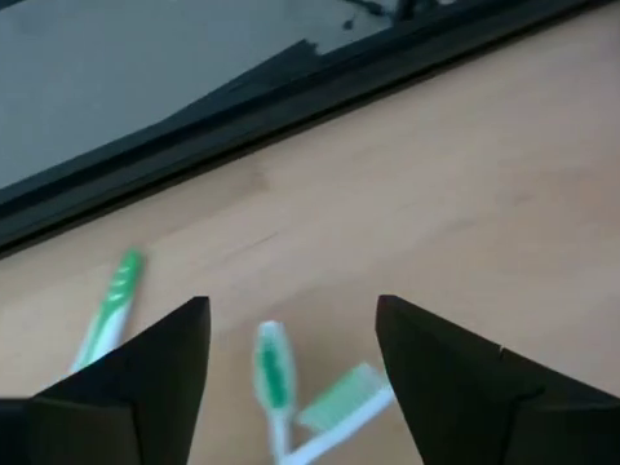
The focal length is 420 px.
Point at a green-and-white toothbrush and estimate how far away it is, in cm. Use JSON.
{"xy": [273, 353], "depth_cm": 16.4}
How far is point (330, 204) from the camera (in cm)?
17.9
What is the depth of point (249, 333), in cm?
16.8
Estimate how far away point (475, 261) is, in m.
0.169
